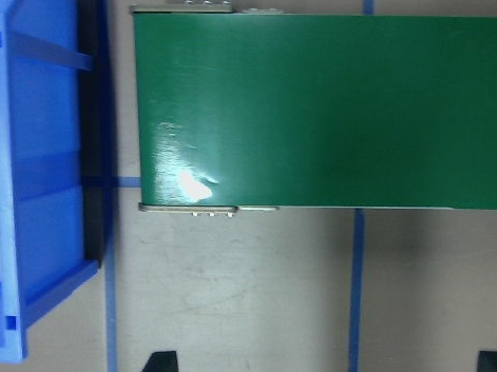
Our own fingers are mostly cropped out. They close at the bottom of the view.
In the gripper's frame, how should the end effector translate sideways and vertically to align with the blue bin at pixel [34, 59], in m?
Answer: It's 0.20 meters left and 0.13 meters up in the gripper's frame.
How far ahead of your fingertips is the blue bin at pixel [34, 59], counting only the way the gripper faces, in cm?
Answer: Roughly 21 centimeters ahead of the tips.
